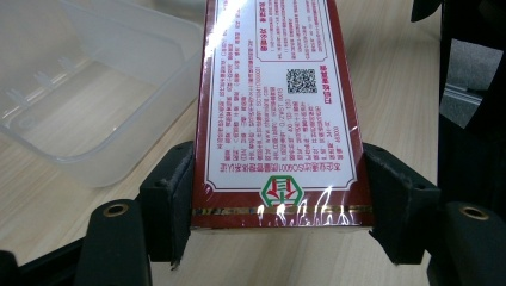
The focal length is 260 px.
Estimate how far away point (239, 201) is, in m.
0.083
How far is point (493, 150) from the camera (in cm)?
30.8
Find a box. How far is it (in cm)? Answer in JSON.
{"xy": [282, 175], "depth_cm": 8.6}
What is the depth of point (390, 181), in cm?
7.5
